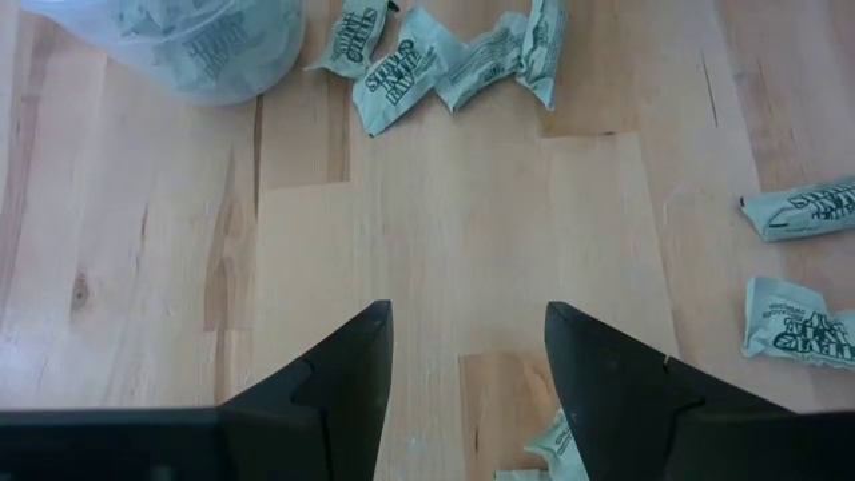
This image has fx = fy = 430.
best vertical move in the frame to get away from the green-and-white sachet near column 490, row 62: down
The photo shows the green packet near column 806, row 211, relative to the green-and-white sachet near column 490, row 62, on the right.
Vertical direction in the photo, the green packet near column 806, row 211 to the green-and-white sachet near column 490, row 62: up.
